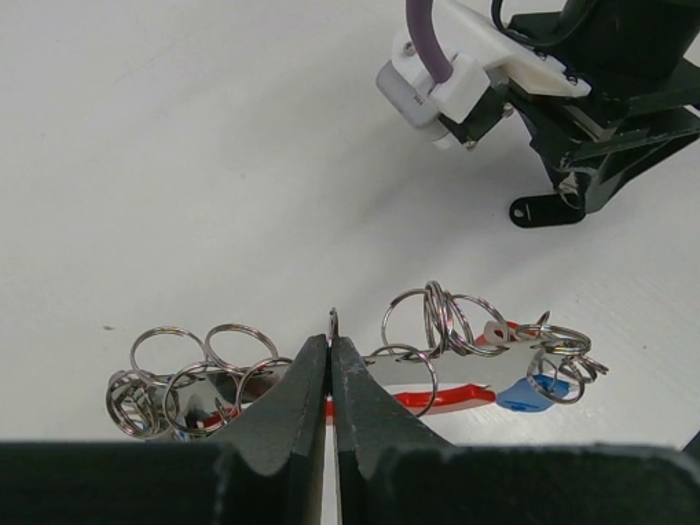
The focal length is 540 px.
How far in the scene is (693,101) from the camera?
9.97 inches

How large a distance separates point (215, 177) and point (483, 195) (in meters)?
0.181

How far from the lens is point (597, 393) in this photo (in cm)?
29.8

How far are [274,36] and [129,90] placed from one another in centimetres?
11.9

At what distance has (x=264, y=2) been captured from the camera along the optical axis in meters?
0.446

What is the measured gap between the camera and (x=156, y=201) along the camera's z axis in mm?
368

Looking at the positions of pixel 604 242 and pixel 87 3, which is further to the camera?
pixel 87 3

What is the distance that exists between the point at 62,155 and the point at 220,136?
0.118 meters

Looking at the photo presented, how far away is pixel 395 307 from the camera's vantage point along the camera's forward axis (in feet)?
1.050

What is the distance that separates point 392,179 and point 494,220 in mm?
72

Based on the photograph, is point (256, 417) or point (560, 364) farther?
point (560, 364)

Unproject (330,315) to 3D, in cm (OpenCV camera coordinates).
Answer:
(-1.1, 3.1, 31.7)

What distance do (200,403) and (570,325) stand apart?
233 millimetres

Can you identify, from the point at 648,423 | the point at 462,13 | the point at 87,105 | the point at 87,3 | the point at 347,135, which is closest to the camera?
the point at 462,13

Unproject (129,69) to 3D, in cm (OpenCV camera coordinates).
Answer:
(-17.3, -15.2, 42.3)

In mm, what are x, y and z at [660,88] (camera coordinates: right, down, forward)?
(137, -77, 243)

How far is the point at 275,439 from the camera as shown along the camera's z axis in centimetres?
7.7

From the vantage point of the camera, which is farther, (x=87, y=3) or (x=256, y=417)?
(x=87, y=3)

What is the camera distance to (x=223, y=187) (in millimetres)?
369

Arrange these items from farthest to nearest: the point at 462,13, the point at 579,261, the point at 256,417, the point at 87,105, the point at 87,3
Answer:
1. the point at 87,3
2. the point at 87,105
3. the point at 579,261
4. the point at 462,13
5. the point at 256,417

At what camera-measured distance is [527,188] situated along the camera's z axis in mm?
357

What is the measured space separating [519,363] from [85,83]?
39.9 centimetres

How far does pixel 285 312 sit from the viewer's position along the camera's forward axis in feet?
1.074
